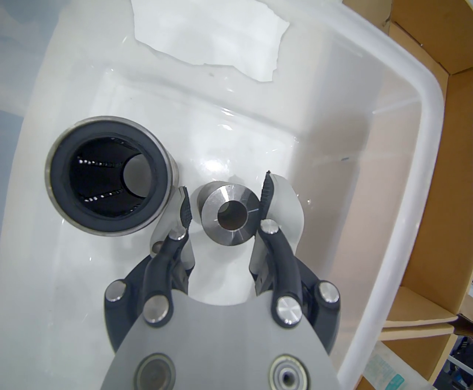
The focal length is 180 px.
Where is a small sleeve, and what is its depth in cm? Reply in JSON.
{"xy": [236, 198], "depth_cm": 10.5}
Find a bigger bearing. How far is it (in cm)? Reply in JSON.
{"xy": [159, 173], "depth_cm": 7.8}
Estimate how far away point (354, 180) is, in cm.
10.7
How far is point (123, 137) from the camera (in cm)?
7.5
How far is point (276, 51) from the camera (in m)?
0.160
